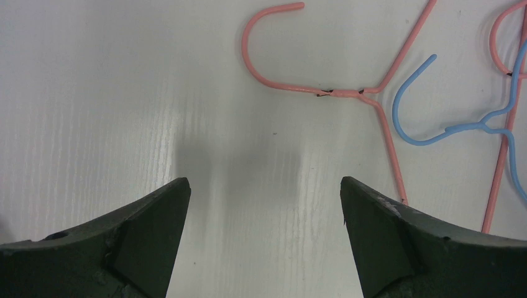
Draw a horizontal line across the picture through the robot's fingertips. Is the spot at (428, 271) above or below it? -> Below.
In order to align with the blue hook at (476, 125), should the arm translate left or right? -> Right.
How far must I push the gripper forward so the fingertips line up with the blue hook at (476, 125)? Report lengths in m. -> 0.066 meters.
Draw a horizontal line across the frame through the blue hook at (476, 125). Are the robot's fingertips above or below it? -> Below.
